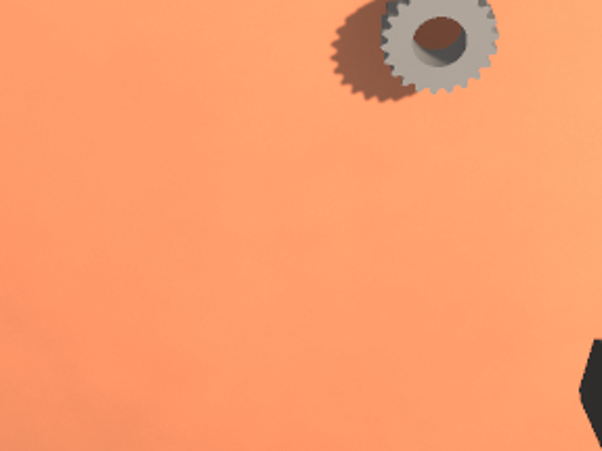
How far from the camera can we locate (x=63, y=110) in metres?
0.233

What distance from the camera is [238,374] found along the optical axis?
0.274 metres

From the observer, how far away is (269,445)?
28.8 cm

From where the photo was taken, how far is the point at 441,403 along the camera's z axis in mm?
275

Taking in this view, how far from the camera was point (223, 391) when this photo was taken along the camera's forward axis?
0.913ft

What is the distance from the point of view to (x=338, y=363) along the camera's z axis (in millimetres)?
270

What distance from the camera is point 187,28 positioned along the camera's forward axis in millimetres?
220
